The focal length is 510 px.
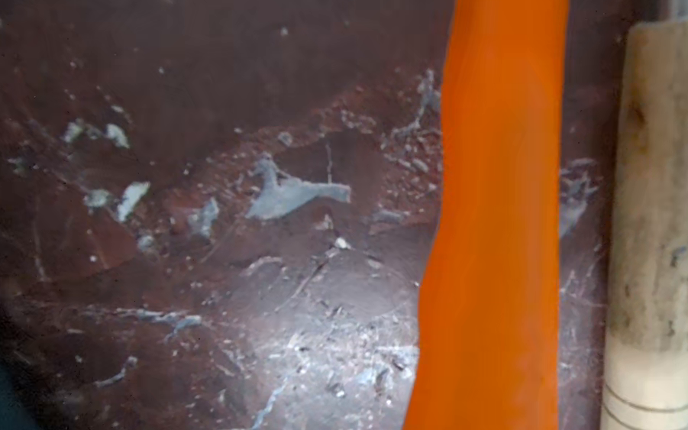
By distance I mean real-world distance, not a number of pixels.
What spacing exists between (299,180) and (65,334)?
7.8 centimetres

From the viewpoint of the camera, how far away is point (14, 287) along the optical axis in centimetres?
15.7

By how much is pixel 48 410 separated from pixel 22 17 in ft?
0.324

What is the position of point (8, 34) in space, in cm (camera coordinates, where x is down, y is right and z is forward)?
(-3.5, -7.0, 13.6)

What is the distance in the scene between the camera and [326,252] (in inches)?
5.31

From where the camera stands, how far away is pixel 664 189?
9.2cm

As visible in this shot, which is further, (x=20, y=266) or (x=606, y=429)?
(x=20, y=266)

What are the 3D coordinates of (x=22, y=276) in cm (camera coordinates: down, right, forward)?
(1.6, -8.0, 15.5)

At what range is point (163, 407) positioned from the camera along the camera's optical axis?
0.523ft

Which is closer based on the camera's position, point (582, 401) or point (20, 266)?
point (582, 401)

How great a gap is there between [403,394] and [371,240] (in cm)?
4.4

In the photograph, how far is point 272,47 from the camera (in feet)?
0.405

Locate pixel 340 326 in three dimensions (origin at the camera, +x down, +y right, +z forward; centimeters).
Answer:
(2.8, 0.0, 14.0)

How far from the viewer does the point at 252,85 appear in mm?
127

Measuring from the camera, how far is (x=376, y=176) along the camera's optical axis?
126 mm

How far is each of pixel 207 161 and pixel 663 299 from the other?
0.109 m

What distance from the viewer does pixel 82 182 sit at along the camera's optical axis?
14.4 centimetres

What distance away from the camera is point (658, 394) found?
10.1cm

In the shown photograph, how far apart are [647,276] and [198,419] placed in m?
0.128
